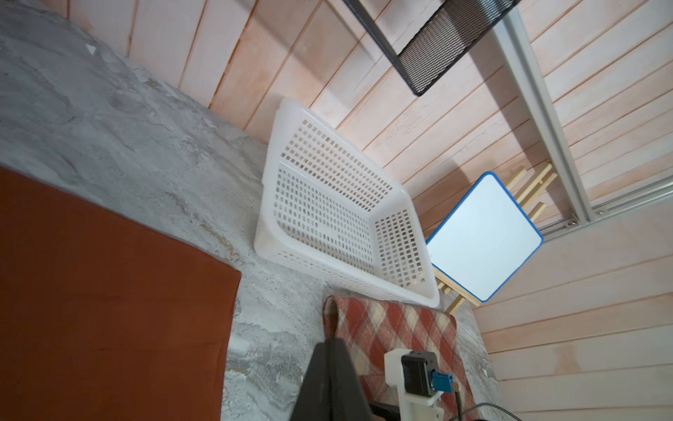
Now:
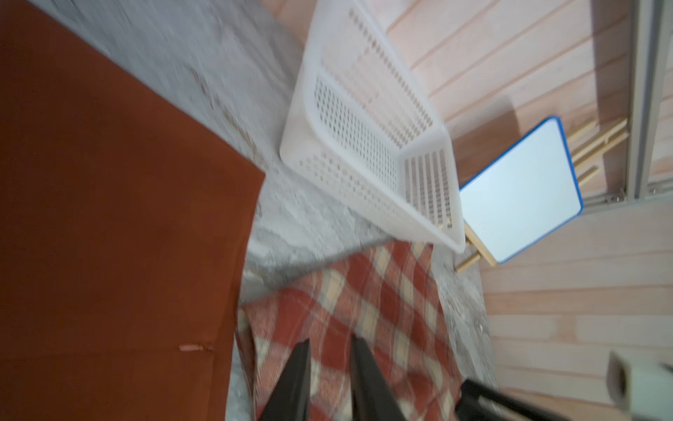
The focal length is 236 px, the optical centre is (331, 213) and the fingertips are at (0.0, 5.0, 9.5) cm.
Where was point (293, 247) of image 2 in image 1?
[274, 333]
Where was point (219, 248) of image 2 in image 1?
[201, 354]
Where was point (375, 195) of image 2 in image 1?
[343, 276]
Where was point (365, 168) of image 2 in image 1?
[326, 257]
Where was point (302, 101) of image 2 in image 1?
[265, 215]
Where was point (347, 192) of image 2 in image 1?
[319, 274]
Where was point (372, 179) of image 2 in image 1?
[335, 264]
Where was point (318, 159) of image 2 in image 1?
[287, 256]
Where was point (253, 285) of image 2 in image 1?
[236, 383]
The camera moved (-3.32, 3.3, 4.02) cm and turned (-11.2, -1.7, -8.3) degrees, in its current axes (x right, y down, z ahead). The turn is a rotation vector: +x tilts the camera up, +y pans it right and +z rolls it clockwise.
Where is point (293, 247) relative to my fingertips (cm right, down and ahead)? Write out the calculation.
In image 1: (274, 333)
Lens distortion: small, but non-square pixels can throw off triangulation
Depth by eye ~ 27.0 cm
Right of the camera ~ -4.3 cm
Down from the camera ~ 3.6 cm
From the fingertips = (right, down, depth) - fingertips = (-4.3, 3.6, 27.0) - (0.0, 5.0, 9.5) = (-4.3, -1.4, 17.5) cm
Between the fingers? no
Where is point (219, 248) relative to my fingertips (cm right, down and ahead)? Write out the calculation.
In image 1: (201, 354)
Lens distortion: small, but non-square pixels can throw off triangulation
Depth by eye ~ 20.7 cm
Right of the camera ~ -9.8 cm
Down from the camera ~ 2.8 cm
From the fingertips = (right, down, depth) - fingertips = (-9.8, 2.8, 20.7) - (0.0, 5.0, 9.5) = (-9.8, -2.2, 11.2) cm
Between the fingers? no
